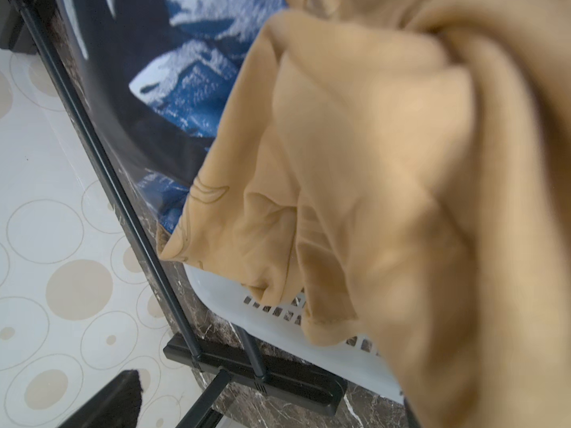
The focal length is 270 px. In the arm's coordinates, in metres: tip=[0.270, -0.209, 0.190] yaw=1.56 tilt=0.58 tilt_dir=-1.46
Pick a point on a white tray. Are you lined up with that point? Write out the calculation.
White tray: at (353, 360)
Going straight down, the gripper lands at: (312, 323)
Offset right in the picture ≈ 0.013 m
Offset up in the picture ≈ -0.072 m
Picture right, in the arm's axes = (cos(yaw), sin(yaw)) = (cos(1.56), sin(1.56)) = (0.011, 1.000)
Picture up, in the arm's axes = (-sin(yaw), cos(yaw)) = (-1.000, 0.011)
Move = offset right × picture right + offset up × picture up = 0.013 × (0.011, 1.000) + (-0.072) × (-1.000, 0.011) = (0.072, 0.012) m
Target = tip + move = (0.270, -0.209) + (0.072, 0.012) = (0.342, -0.197) m
Distance to move = √(0.072² + 0.012²) = 0.073 m
Lined up (within 0.02 m)? 0.073 ≥ 0.02, so no
